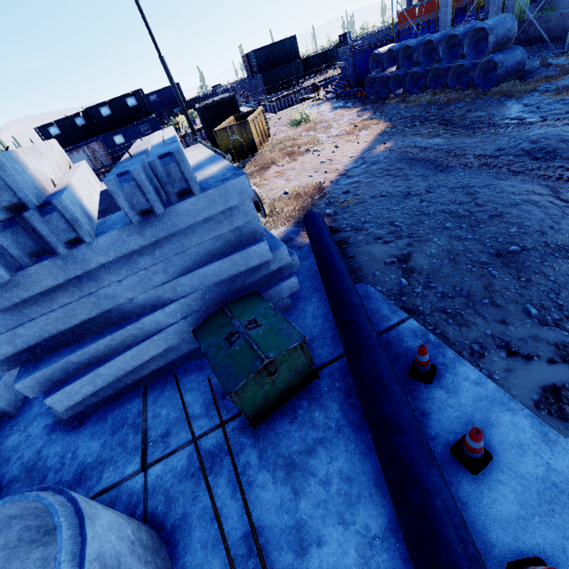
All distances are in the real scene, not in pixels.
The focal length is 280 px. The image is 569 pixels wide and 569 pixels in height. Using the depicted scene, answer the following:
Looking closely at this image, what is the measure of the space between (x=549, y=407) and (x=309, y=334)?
2782 millimetres

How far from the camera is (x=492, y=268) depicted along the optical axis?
4.32 meters

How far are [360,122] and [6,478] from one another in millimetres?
16139

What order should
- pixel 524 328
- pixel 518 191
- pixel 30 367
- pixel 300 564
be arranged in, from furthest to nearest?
1. pixel 518 191
2. pixel 30 367
3. pixel 524 328
4. pixel 300 564

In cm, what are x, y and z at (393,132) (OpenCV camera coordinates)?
(418, -582, 1093)

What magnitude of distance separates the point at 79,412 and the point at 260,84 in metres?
39.5

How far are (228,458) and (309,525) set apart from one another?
3.73 feet

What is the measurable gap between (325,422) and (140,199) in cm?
329

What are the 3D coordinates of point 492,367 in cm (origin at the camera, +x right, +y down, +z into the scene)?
(240, 96, 329)

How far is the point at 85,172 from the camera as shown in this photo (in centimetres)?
520

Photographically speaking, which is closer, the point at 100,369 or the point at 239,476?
the point at 239,476

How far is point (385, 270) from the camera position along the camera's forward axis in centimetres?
501

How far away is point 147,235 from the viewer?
3424 millimetres

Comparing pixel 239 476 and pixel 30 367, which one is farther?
pixel 30 367

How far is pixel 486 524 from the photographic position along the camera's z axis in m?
2.33

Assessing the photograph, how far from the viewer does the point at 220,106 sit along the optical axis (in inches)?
661

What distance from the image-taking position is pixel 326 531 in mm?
2580

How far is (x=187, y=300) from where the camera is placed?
4059mm

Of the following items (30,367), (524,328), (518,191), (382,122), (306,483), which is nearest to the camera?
(306,483)

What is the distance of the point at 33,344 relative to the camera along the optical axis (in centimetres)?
360

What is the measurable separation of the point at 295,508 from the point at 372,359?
166cm

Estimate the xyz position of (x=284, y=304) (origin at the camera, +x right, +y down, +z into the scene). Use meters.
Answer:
(0.01, 0.34, 4.86)
